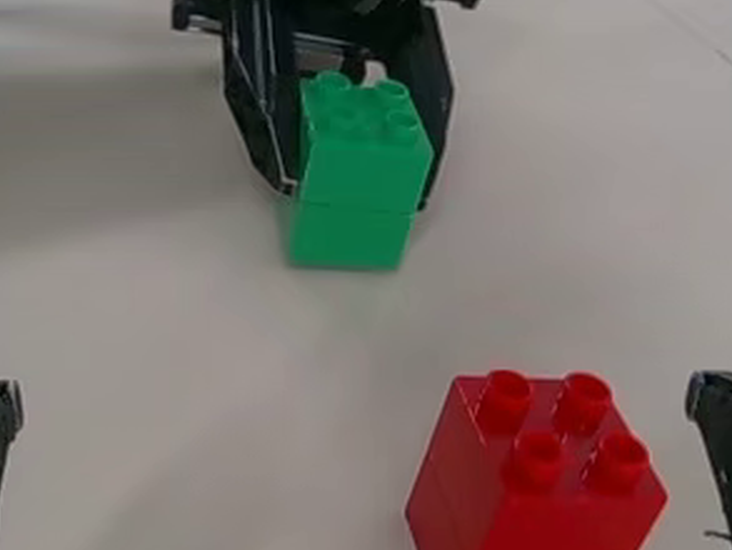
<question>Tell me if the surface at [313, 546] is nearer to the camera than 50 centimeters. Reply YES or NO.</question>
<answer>YES.</answer>
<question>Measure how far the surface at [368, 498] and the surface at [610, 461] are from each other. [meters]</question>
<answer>0.059 meters.</answer>
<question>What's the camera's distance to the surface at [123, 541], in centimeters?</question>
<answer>18.6 centimeters.</answer>
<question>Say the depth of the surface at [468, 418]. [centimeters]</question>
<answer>18.0 centimeters.</answer>
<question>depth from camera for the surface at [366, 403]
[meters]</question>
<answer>0.233 meters.</answer>
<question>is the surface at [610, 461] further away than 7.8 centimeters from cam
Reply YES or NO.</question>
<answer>YES.</answer>
